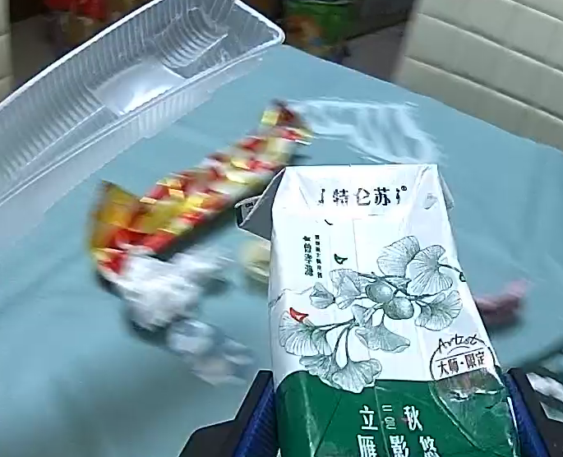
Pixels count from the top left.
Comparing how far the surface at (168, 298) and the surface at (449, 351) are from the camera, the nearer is the surface at (449, 351).
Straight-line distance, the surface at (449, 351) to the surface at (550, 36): 24.5 inches.
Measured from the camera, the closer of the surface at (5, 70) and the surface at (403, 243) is the surface at (403, 243).
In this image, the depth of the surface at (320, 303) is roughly 4.7 inches.
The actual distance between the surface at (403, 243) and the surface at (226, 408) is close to 5.6 inches.
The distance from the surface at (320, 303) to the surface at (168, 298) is 6.2 inches.
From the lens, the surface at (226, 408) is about 9.1 inches away.
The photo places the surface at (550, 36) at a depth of 22.3 inches.
